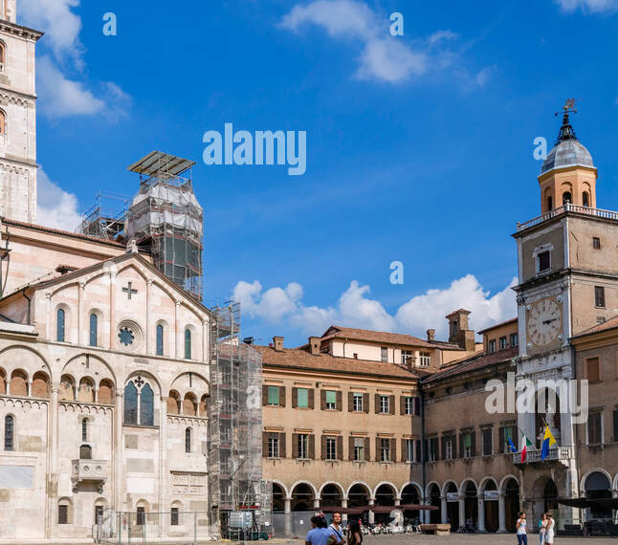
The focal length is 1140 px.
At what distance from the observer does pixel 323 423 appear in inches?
2730

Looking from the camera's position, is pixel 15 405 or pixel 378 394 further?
pixel 378 394

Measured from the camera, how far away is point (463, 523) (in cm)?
6880

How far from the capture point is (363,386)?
71.4 metres

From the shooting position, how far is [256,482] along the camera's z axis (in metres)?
60.2

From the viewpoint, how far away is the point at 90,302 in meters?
49.7

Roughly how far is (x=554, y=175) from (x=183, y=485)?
2698cm

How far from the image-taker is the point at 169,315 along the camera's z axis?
174 feet

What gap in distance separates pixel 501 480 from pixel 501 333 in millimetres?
13230

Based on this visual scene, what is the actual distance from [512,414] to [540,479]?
4.61 meters

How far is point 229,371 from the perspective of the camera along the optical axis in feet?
198

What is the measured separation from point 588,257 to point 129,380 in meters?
25.4

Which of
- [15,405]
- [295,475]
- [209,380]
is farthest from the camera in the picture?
[295,475]

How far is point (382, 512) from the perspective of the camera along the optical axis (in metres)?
67.3

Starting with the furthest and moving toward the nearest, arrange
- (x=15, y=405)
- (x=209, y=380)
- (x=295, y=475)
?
(x=295, y=475), (x=209, y=380), (x=15, y=405)

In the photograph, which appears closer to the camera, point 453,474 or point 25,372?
point 25,372

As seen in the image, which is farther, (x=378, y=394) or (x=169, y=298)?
(x=378, y=394)

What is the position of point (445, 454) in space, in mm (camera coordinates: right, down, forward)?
(8343, 11156, 71660)

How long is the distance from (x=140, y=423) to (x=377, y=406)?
24.6m

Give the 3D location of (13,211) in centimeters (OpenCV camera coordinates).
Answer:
(-1622, -332, 6200)

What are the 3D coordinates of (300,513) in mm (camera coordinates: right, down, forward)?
(-488, 13388, 64616)

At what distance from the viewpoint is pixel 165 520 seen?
166 feet

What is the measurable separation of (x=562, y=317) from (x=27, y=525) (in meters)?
29.9
